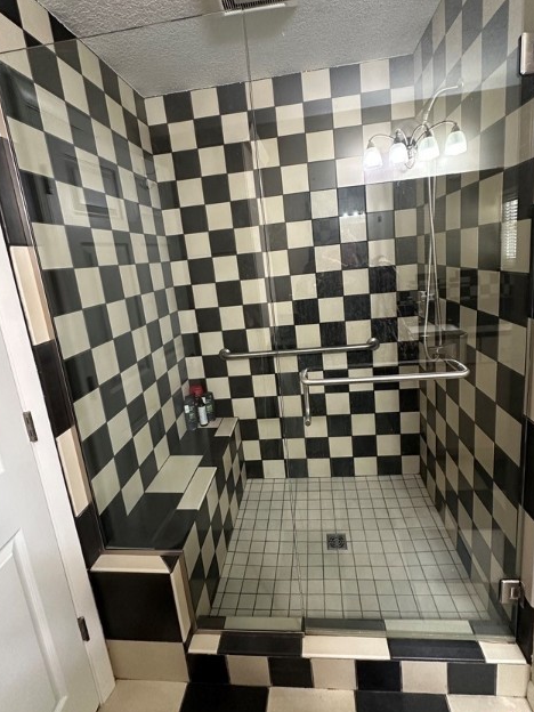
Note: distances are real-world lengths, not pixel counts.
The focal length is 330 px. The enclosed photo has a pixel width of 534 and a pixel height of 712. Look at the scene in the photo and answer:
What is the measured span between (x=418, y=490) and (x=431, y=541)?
0.84 feet

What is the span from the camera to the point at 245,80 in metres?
1.26

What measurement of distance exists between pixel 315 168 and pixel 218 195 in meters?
0.47

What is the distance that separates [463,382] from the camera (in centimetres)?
114

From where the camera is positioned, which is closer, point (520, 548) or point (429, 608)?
point (520, 548)

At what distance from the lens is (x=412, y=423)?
160 cm

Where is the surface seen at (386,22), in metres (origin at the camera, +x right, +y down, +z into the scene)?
(0.42, -1.17, 1.02)

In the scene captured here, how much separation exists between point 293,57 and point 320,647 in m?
2.00

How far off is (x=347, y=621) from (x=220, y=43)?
1.97m

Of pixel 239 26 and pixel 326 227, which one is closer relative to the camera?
pixel 239 26

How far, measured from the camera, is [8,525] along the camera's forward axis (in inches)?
31.0

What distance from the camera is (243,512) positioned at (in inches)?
63.6

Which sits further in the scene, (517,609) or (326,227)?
(326,227)

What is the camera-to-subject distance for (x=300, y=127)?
1252 millimetres

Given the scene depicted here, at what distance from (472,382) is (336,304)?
1.99 ft

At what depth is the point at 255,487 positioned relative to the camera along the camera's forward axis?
1.74 metres

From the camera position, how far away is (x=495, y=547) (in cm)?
104

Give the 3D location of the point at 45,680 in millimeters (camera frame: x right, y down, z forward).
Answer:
(-529, 767, 872)

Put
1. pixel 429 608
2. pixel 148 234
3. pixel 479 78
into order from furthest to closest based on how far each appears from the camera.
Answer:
pixel 148 234 > pixel 429 608 > pixel 479 78

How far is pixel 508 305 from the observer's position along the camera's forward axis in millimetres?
853

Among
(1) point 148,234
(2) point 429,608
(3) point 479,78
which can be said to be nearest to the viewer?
(3) point 479,78

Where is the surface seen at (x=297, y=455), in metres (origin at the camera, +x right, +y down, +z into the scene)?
(0.14, 0.45, 1.57)

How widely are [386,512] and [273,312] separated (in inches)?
40.3
